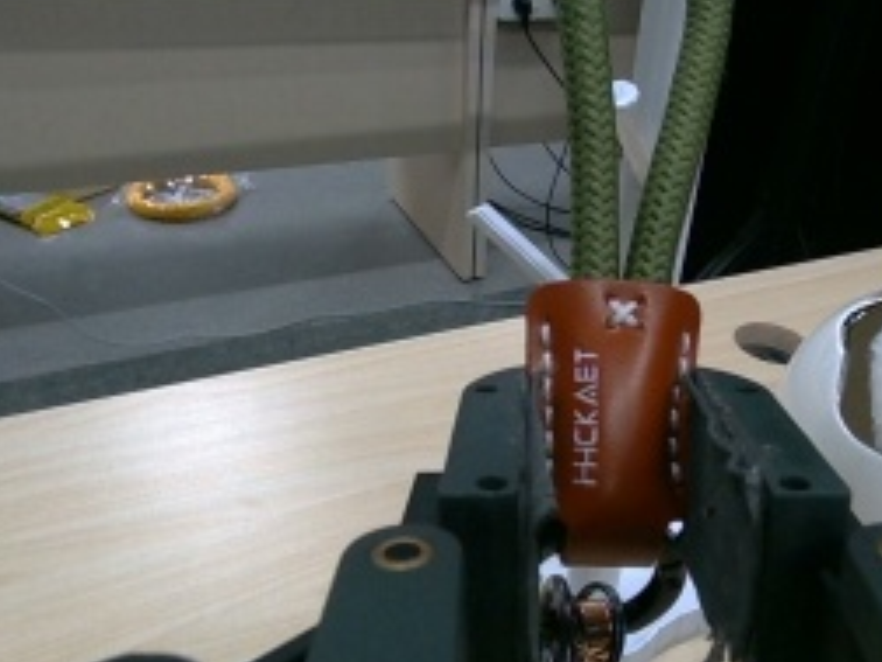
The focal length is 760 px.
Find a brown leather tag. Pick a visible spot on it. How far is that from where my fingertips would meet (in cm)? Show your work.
Where the fingertips would meet: pixel (614, 429), depth: about 11.4 cm
Brown leather tag: pixel (614, 331), depth: about 10.3 cm
Ahead = object depth - fingertip depth = 10.3 - 11.4 = -1.1 cm
Right of the fingertips: about -0.1 cm
Down from the fingertips: about -1.4 cm
Straight-line distance = sqrt(ahead^2 + right^2 + down^2) = sqrt((-1.1)^2 + (-0.1)^2 + (-1.4)^2) = 1.8 cm
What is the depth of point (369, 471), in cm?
36.5
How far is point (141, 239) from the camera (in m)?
1.845
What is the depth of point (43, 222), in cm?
180.1
